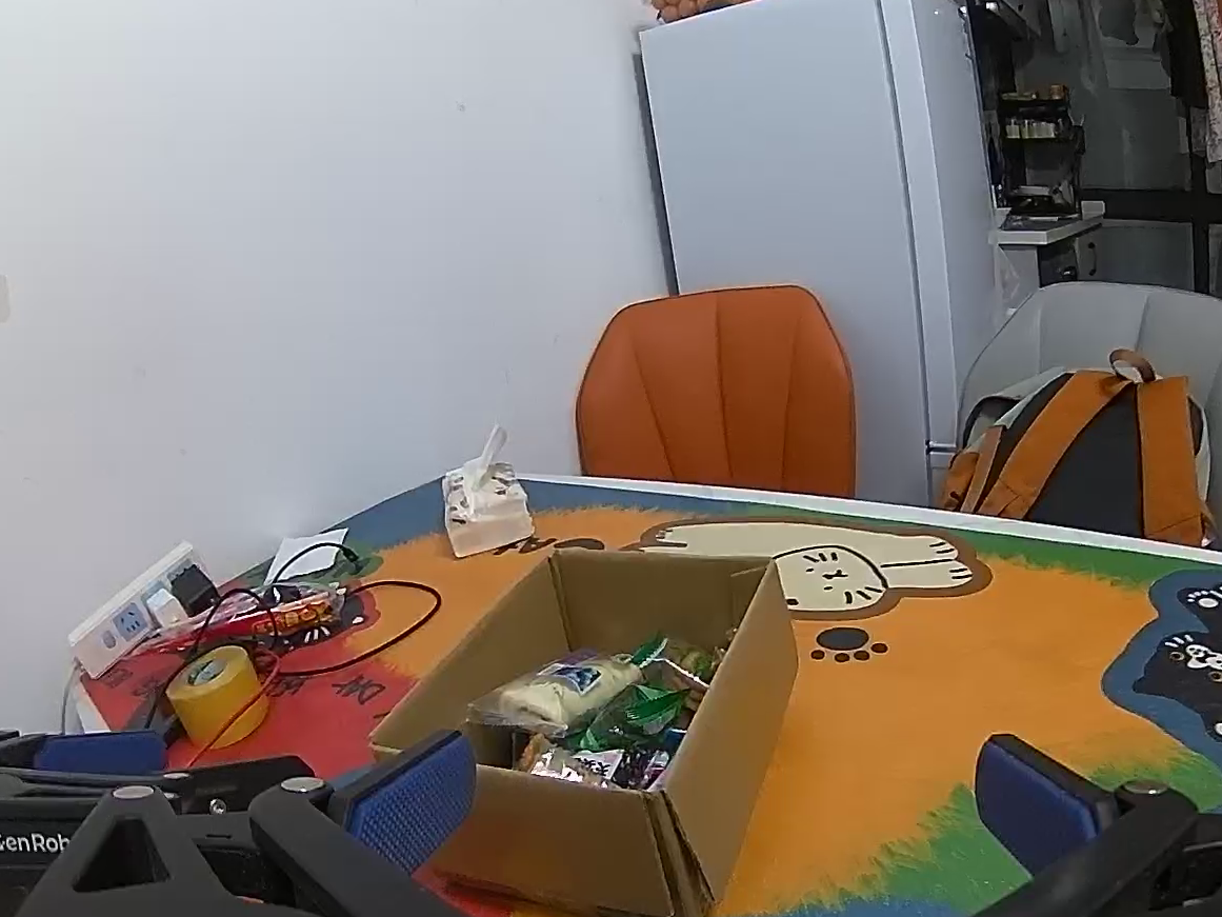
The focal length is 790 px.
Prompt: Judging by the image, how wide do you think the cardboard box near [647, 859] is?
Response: 18.5 centimeters.

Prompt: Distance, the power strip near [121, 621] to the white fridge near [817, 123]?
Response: 124.6 centimeters.

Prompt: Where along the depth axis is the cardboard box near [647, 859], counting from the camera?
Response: 30.8 centimeters.

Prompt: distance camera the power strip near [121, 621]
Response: 67.5 centimeters.

